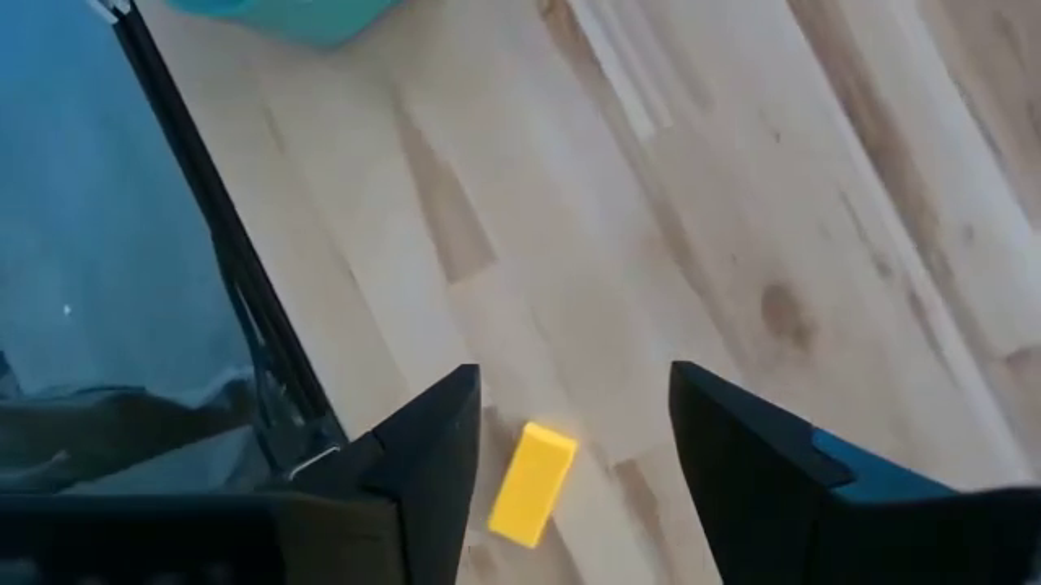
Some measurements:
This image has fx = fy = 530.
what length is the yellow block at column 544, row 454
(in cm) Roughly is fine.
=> around 6 cm
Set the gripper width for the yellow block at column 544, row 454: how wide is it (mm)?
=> around 28 mm
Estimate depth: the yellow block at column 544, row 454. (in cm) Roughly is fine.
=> around 28 cm
